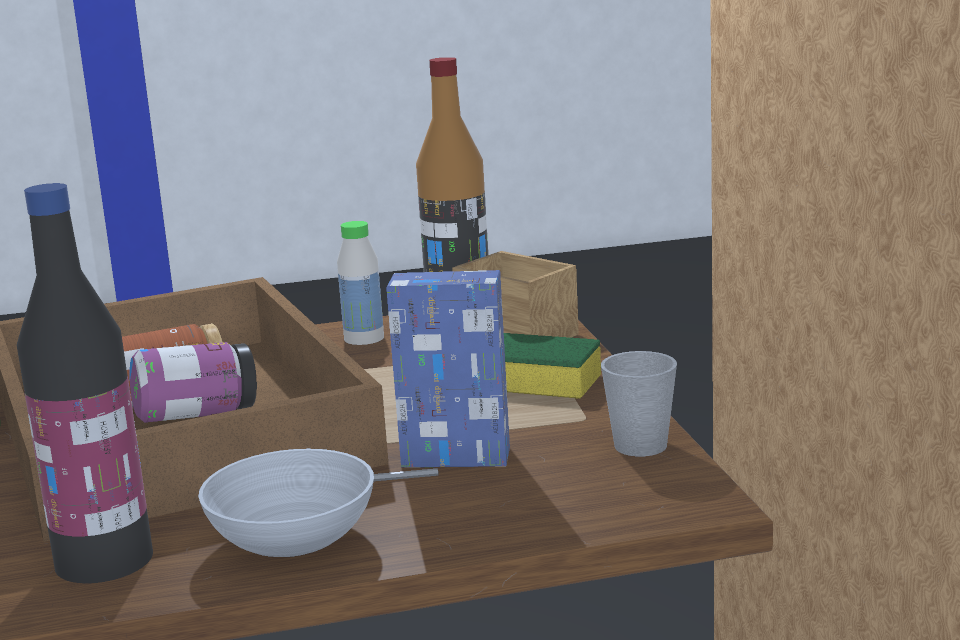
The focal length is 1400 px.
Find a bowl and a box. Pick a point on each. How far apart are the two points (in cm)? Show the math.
Bowl: at (287, 497), depth ≈ 116.6 cm
Box: at (449, 368), depth ≈ 121.0 cm
Gap across the image ≈ 17.0 cm
Depth gap = 121.0 - 116.6 = 4.4 cm
Total distance = √(gap across the image² + depth gap²) = √(17.0² + 4.4²) = 17.6 cm
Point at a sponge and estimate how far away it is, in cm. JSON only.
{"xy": [551, 364], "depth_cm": 137.3}
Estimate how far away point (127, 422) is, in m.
1.06
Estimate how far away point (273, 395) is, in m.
1.43
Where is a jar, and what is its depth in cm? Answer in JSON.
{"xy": [192, 381], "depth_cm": 133.3}
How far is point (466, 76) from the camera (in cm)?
423.2
